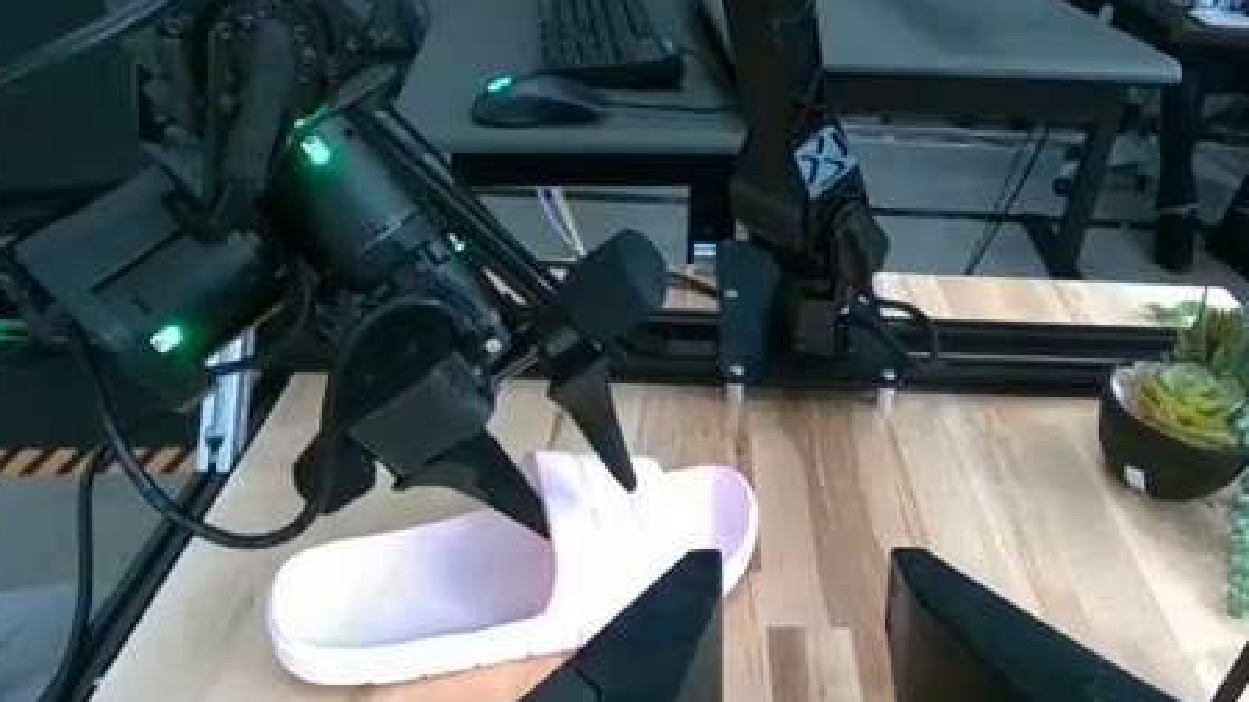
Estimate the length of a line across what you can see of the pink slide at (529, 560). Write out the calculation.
Physical size ≈ 24.9 cm
Endpoints: (279, 654), (744, 480)
Size in pixels = sqrt((744 - 279)^2 + (654 - 480)^2) = 496 px
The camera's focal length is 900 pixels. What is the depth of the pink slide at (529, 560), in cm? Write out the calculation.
Distance = focal length * physical size / size in pixels = 900 * 24.9 / 496 = 45.2 cm
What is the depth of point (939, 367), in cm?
66.1
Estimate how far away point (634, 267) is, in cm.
37.4
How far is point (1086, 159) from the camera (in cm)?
264.6
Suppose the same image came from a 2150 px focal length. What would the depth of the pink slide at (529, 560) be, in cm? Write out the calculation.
Distance = focal length * physical size / size in pixels = 2150 * 24.9 / 496 = 107.9 cm
